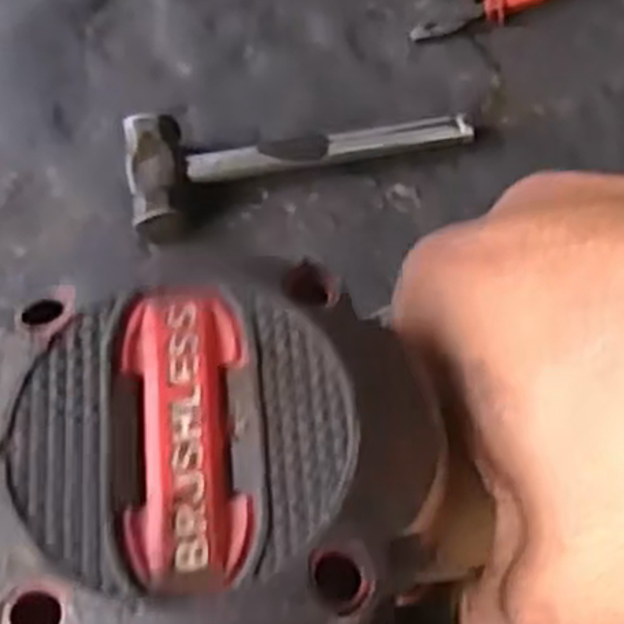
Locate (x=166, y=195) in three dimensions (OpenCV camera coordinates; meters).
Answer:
(-0.105, -0.086, 0.766)

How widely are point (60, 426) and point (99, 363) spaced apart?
0.033 feet

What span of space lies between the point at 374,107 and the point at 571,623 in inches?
27.95

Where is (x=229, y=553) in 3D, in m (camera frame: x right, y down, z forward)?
(-0.010, 0.031, 0.136)

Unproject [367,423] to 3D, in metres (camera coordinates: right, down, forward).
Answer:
(0.008, 0.016, 0.145)

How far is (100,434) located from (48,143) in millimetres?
737

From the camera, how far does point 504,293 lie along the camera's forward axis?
6.11 inches

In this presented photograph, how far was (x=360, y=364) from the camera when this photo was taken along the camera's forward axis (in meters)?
0.150

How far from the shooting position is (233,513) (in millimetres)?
139

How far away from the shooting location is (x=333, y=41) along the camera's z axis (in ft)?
2.794

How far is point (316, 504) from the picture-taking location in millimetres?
139

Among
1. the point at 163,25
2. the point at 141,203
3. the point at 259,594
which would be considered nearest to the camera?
the point at 259,594

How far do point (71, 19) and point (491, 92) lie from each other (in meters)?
0.352

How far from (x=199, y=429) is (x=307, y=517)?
19 millimetres

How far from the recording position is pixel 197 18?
85.8 centimetres

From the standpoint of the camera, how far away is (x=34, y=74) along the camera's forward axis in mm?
855

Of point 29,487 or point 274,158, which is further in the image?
point 274,158

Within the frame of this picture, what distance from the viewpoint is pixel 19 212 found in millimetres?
829

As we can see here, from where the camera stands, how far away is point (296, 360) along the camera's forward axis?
0.148 meters

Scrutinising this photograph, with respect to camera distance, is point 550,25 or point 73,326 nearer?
point 73,326

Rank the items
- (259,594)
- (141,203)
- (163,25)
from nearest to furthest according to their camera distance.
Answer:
(259,594)
(141,203)
(163,25)

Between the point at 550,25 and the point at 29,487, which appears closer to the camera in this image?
the point at 29,487

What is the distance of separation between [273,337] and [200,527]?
28 millimetres
